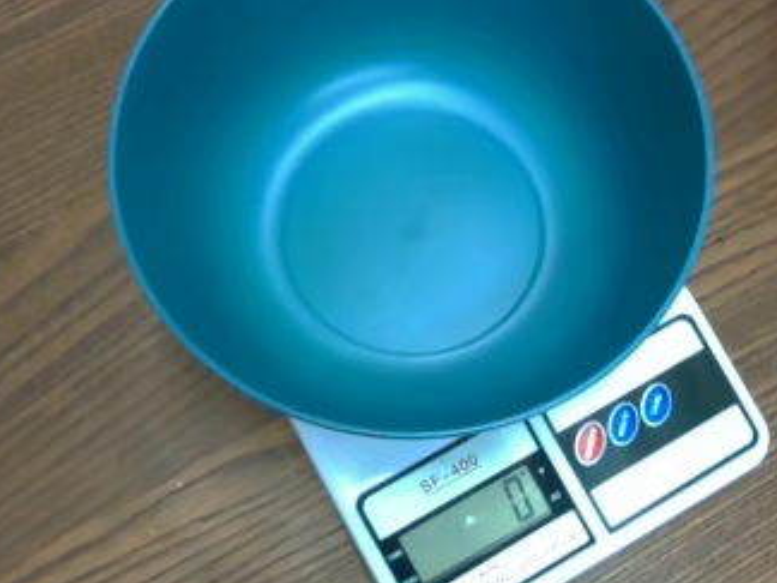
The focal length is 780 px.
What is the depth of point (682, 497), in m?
0.28
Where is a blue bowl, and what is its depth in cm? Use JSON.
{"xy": [411, 135], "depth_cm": 29.2}
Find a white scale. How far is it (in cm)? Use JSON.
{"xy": [485, 514], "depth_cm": 27.5}
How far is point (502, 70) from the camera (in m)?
0.28
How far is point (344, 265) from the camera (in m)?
0.28
